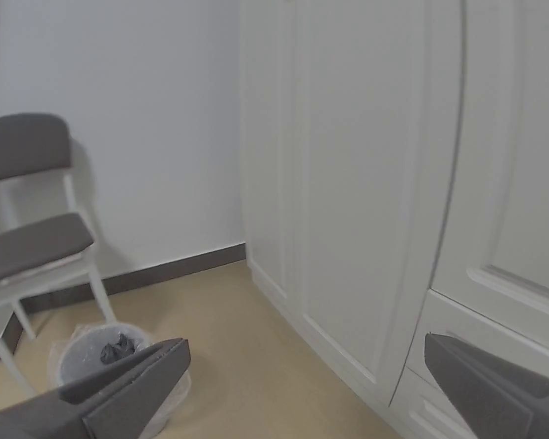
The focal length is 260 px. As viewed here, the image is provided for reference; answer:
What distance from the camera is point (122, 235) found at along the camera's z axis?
1.045 m

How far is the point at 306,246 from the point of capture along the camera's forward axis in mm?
646

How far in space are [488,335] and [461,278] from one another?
3.61 inches

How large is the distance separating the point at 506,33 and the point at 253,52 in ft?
2.315

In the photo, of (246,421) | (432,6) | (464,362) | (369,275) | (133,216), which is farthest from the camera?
(133,216)

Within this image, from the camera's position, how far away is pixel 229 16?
0.934 metres

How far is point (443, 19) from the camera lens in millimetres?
226

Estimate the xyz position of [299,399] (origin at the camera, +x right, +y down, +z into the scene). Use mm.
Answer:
(61, 499, 621)

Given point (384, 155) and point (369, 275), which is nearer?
point (384, 155)

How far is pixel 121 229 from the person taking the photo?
103.4 cm

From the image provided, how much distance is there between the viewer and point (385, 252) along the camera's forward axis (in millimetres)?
413

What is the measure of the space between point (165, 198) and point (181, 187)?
0.285 ft

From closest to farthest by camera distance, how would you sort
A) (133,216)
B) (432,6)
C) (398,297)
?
(432,6), (398,297), (133,216)

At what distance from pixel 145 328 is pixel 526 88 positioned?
1172 millimetres

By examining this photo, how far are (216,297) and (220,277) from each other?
0.155 m

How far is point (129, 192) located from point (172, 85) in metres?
0.474

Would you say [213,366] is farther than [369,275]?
Yes

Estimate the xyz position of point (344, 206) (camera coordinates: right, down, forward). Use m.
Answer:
(0.136, -0.024, 0.485)

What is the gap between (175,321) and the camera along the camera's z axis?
0.930m

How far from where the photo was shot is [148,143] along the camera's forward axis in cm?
98.1

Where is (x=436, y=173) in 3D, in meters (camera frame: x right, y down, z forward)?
(0.216, -0.062, 0.297)

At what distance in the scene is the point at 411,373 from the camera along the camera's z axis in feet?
1.313

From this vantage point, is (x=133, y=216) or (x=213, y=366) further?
(x=133, y=216)
